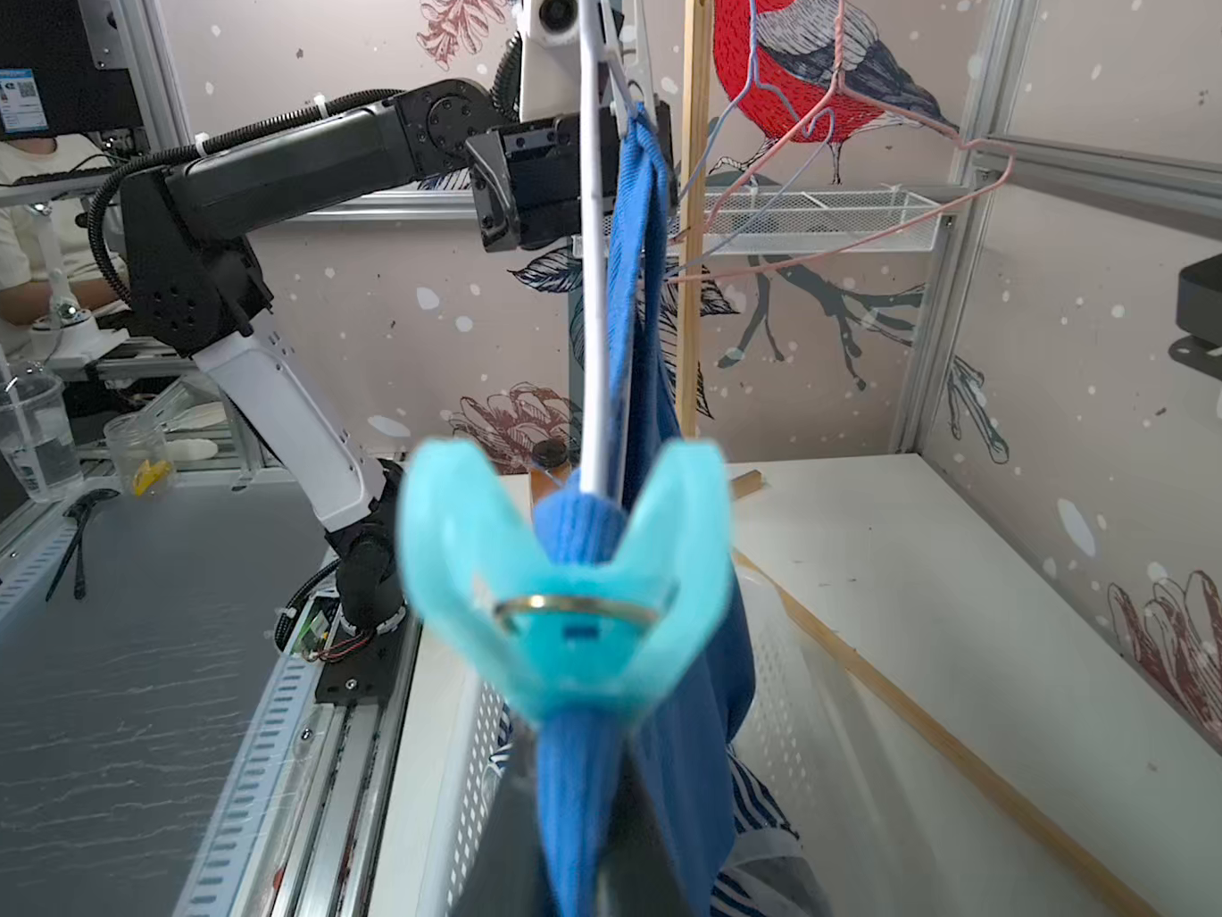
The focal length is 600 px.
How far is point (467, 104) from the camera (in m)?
0.419
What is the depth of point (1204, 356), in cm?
42.0
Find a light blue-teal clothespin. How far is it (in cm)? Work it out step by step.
Pixel: (479, 569)
Opposite edges: (403, 583), (732, 584)
Size in pixels = sqrt((732 - 403)**2 + (584 - 583)**2) = 329 px
Real size ~ 3.4 cm
Distance = focal length * real size / size in pixels = 600 * 3.4 / 329 = 6.2 cm
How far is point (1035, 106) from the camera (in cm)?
71.9
